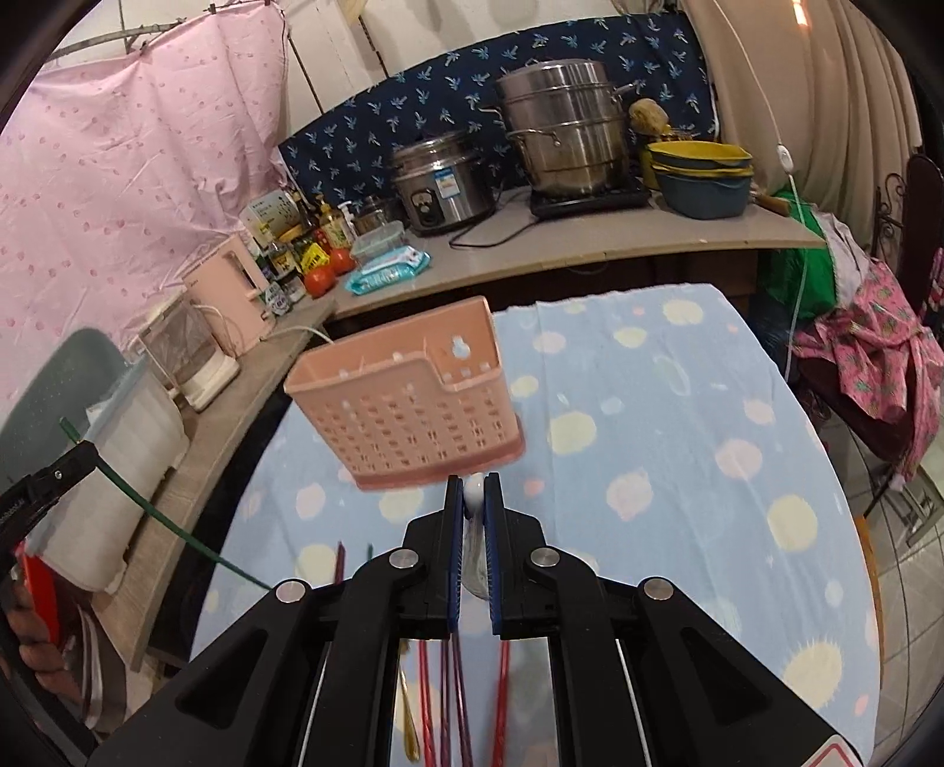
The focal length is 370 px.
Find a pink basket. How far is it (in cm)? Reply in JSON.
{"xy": [407, 400], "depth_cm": 29.6}
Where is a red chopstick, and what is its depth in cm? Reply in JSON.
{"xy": [506, 648], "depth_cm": 22.5}
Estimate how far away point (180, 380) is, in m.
0.592
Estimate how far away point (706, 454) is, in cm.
28.4
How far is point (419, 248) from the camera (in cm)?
88.0
